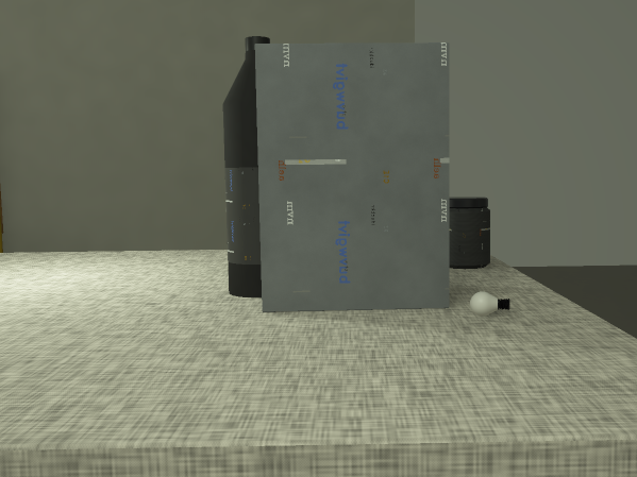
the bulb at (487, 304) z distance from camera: 24.7 inches.
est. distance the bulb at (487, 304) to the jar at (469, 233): 13.0 inches.
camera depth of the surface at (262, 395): 16.8 inches.
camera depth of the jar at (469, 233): 37.2 inches.
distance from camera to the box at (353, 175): 26.3 inches.
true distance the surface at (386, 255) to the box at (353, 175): 3.6 inches.
